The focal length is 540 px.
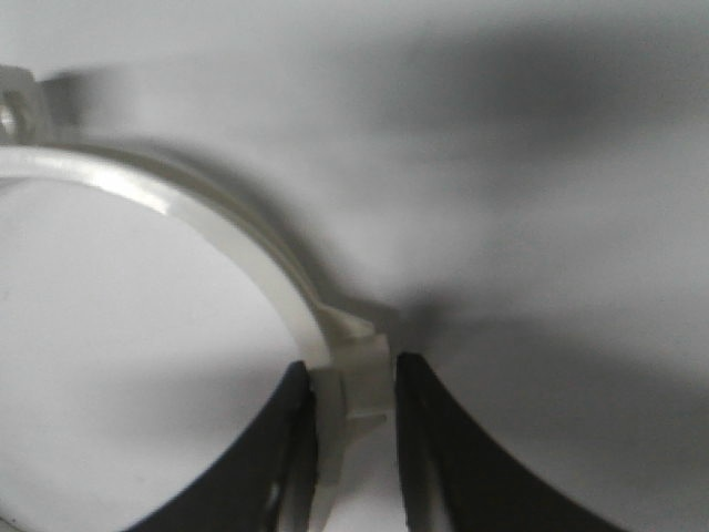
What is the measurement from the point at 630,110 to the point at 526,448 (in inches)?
3.21

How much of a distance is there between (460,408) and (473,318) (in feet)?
0.140

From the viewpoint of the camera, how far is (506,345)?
0.129 m

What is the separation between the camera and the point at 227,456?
7.7 cm

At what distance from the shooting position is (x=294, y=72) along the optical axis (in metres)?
0.120

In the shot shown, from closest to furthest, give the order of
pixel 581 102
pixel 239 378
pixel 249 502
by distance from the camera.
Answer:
pixel 249 502, pixel 581 102, pixel 239 378

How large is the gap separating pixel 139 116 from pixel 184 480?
93mm

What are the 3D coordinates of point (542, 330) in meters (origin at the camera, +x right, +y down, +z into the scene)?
(0.045, 0.018, 0.128)

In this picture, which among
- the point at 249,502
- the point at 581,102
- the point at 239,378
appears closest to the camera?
the point at 249,502

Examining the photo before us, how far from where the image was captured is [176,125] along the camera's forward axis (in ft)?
0.407

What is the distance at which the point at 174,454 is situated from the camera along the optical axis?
14.4cm

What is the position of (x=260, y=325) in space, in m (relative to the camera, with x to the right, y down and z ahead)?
(-0.022, 0.018, 0.134)

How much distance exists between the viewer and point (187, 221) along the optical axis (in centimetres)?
10.9

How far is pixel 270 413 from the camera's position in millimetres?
91

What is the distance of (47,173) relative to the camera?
0.109 m

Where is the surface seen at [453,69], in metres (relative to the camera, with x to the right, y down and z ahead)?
(0.022, -0.039, 0.117)

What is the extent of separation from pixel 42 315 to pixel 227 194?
59 millimetres

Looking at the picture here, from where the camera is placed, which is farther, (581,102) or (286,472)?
(581,102)

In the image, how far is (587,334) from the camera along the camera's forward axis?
0.417 ft

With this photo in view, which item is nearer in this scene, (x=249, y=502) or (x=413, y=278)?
(x=249, y=502)

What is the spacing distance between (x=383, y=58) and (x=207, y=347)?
80 millimetres

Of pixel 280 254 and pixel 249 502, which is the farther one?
pixel 280 254

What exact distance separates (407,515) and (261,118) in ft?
0.292
